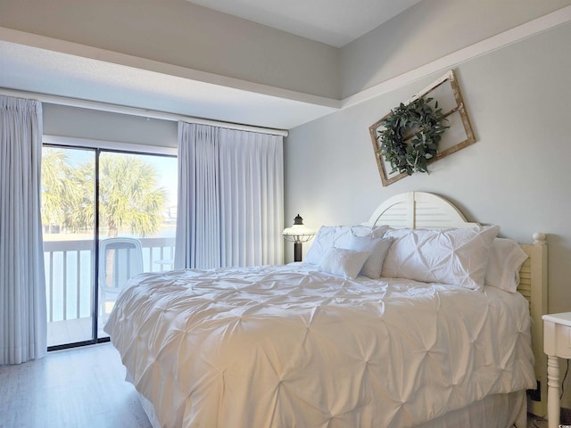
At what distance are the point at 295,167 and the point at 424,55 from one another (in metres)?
2.05

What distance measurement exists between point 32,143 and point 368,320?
3344 mm

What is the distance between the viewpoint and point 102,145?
387 cm

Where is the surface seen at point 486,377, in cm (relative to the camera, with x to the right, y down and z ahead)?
(102, 83, 195)

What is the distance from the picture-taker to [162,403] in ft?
5.12

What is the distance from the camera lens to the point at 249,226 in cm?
461

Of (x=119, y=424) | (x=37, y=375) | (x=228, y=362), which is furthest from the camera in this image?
(x=37, y=375)

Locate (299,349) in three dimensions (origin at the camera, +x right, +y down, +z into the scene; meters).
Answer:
(0.05, 0.51, 1.45)

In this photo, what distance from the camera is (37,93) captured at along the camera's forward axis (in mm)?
3395

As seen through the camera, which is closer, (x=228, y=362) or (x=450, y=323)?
(x=228, y=362)

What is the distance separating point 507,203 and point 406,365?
148 cm

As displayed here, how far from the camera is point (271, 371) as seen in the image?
1354 mm

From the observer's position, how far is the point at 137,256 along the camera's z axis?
4176 mm

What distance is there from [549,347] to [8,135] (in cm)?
420

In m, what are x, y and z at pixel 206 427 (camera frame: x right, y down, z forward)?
(-0.26, 0.71, 1.27)

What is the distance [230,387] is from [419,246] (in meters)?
1.80

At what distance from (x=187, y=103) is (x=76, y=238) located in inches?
69.6

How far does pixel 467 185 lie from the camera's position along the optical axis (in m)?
2.80

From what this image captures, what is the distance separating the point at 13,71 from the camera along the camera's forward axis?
2.94 metres

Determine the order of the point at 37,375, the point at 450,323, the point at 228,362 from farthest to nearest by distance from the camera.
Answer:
1. the point at 37,375
2. the point at 450,323
3. the point at 228,362

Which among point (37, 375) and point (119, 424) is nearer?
point (119, 424)

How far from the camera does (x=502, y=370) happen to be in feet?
6.64

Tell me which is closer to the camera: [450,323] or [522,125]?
[450,323]
